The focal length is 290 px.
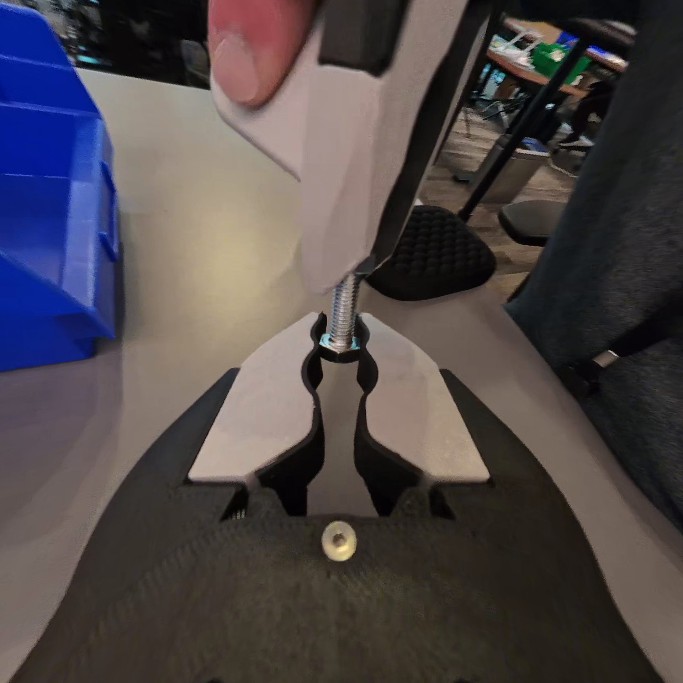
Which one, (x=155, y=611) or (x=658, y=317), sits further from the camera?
(x=658, y=317)

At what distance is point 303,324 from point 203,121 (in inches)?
15.73

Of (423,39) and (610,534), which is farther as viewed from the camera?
(610,534)

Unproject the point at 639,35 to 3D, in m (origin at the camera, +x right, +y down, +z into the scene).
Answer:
(0.208, -0.213, 0.200)

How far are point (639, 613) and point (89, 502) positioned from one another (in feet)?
1.070

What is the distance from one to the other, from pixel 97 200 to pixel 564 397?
39.7 centimetres

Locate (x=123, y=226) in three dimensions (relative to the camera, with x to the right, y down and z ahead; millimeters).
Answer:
(-181, -96, 238)

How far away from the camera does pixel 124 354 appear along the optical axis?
18.2 centimetres

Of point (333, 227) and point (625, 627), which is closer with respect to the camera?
point (625, 627)

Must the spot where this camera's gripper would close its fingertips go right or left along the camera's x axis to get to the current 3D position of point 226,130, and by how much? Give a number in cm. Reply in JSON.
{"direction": "left", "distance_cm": 14.7}

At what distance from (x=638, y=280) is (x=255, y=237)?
0.310m

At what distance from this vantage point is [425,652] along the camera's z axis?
1.50 inches

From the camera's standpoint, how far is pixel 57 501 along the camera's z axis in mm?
136

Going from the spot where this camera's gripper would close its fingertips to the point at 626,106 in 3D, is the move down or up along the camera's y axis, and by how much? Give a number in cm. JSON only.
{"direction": "up", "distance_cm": 16.1}

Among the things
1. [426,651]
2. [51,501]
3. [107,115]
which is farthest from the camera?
[107,115]

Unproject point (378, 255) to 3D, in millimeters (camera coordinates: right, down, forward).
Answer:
(14, -32, 105)

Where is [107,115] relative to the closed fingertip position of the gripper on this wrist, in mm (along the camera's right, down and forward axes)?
(-257, -237, 172)

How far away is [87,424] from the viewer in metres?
0.156

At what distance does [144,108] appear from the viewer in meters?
0.343

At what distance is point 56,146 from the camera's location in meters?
0.228

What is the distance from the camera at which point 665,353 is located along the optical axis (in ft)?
0.665

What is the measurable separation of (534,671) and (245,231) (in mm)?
303

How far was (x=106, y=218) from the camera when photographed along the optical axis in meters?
0.192

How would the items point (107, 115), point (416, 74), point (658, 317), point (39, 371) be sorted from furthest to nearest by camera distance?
1. point (107, 115)
2. point (658, 317)
3. point (39, 371)
4. point (416, 74)

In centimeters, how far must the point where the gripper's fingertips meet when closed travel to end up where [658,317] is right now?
23.2

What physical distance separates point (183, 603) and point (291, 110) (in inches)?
3.92

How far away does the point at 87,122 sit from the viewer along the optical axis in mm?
216
